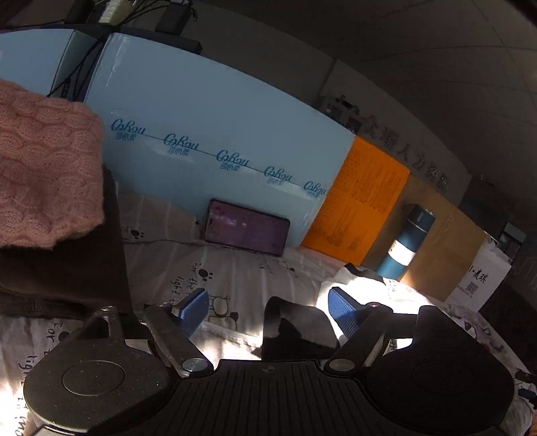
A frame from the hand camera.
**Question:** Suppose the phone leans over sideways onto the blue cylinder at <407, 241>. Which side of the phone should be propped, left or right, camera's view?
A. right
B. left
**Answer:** A. right

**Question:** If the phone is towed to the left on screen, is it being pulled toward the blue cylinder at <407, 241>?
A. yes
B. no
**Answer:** B. no

